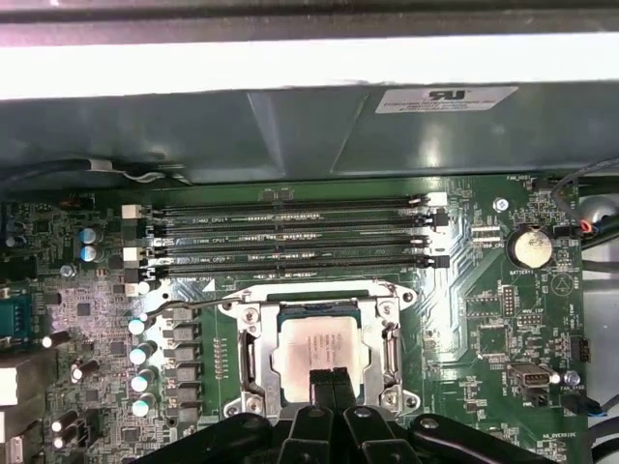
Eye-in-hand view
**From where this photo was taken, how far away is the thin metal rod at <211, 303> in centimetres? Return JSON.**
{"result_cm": 19.8}

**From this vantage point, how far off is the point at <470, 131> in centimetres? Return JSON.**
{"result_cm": 12.1}

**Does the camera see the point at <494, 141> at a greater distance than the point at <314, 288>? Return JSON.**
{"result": false}

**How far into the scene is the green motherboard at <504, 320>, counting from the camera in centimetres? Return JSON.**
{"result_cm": 20.3}

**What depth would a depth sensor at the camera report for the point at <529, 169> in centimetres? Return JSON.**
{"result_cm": 20.0}

